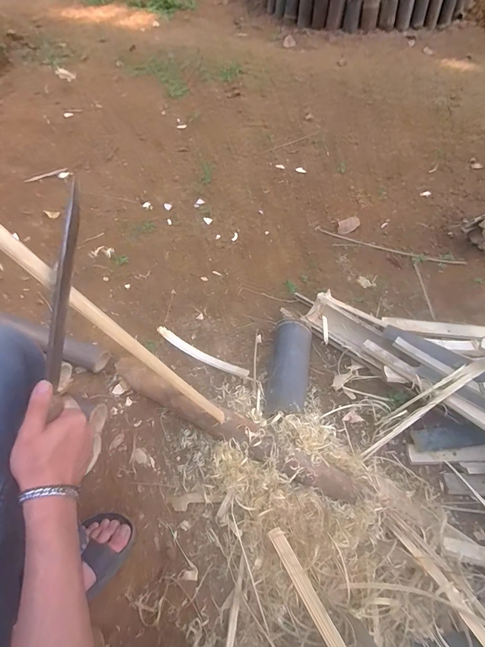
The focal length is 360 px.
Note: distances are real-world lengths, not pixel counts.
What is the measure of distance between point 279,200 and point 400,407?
0.812 m

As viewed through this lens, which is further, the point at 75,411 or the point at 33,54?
the point at 33,54

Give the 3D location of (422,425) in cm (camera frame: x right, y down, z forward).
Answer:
(39.1, 22.3, 77.3)

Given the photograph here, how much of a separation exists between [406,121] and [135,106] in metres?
1.173

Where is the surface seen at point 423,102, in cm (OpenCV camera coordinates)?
(81.0, -98.3, 165.3)

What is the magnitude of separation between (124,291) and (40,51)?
79.10 inches

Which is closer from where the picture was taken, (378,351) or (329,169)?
(378,351)

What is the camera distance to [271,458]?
0.686 metres

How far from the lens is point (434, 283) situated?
104.8 centimetres

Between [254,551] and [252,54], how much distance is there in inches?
87.83

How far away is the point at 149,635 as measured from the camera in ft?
1.789

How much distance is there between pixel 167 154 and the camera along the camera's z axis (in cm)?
142.3

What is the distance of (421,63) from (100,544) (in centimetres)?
246.3

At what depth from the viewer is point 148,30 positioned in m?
2.252

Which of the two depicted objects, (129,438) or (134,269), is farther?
(134,269)

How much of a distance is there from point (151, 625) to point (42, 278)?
0.556m

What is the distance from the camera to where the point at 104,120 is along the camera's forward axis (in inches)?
61.37

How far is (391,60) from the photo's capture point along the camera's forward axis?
195.1 centimetres

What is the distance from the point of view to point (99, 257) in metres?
1.078

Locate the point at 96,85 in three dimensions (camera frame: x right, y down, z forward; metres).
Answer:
(-0.705, -1.140, 1.789)

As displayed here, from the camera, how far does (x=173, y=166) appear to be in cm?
137.9

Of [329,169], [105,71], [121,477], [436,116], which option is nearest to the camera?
[121,477]

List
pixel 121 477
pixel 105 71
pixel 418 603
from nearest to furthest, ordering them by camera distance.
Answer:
pixel 418 603
pixel 121 477
pixel 105 71
